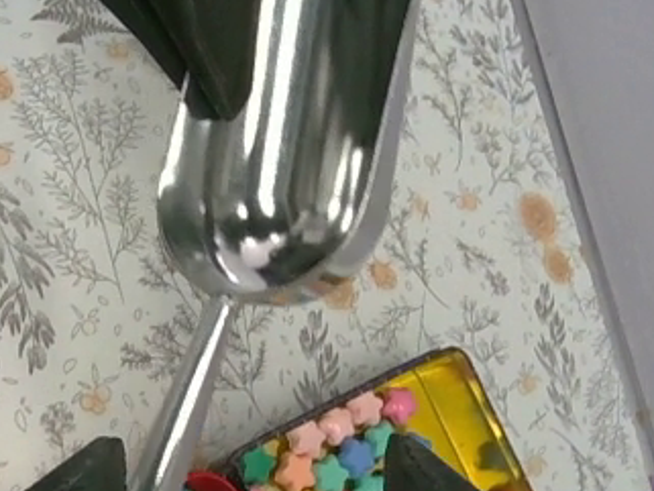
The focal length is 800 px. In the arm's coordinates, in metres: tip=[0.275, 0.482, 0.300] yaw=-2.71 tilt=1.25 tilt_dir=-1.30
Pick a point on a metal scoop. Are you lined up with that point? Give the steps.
Metal scoop: at (292, 98)
Spot straight below the gripper: (191, 483)
Offset right in the image ~ 0.012 m
Offset up in the image ~ 0.087 m
Image right, in the arm's axes = (cos(yaw), sin(yaw)) = (cos(-2.71), sin(-2.71)) = (-0.908, -0.418)
Image up, in the arm's axes = (-sin(yaw), cos(yaw)) = (0.418, -0.908)
Move = offset right * image right + offset up * image up = 0.012 * (-0.908, -0.418) + 0.087 * (0.418, -0.908) = (0.025, -0.084) m
Goal = tip + move = (0.275, 0.482) + (0.025, -0.084) = (0.300, 0.398) m
Length of the move = sqrt(0.025**2 + (-0.084)**2) = 0.088 m
Lined up (within 0.02 m)? 0.088 >= 0.02, so no
